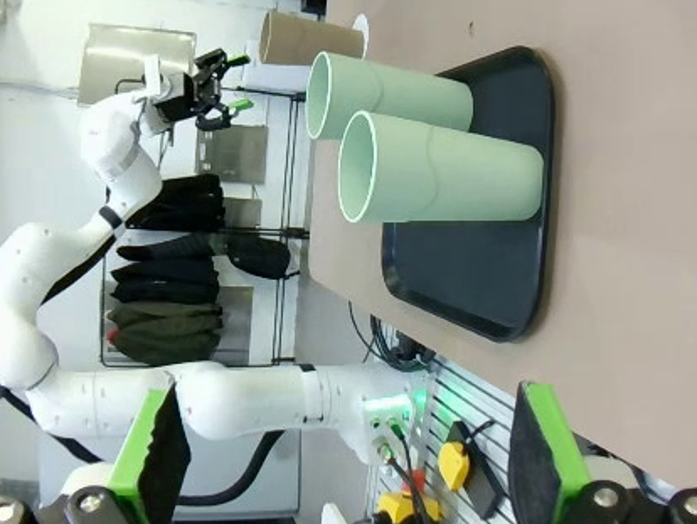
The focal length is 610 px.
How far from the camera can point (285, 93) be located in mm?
4204

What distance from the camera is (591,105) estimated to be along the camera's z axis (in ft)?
1.437

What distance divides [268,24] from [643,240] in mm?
674

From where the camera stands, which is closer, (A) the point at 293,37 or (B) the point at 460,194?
(B) the point at 460,194

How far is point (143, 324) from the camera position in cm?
386.9

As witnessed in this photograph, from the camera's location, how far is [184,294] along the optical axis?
3.923m

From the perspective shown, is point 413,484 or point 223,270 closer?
point 413,484

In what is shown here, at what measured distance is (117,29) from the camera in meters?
3.873

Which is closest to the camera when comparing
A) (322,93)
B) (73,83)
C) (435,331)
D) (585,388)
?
(585,388)

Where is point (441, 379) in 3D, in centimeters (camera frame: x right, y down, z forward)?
(14.9, 18.8, 95.5)

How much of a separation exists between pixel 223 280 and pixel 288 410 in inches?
133.41

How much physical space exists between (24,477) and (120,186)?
3.932 metres

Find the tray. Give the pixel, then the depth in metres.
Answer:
(482,262), 0.591 metres

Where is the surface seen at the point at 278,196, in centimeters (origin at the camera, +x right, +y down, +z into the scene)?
(-50.0, -46.8, 434.7)

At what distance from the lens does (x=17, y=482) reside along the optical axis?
153.92 inches

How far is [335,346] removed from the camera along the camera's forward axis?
3725mm

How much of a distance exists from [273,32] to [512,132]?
0.475 meters

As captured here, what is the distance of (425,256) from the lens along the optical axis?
714 mm
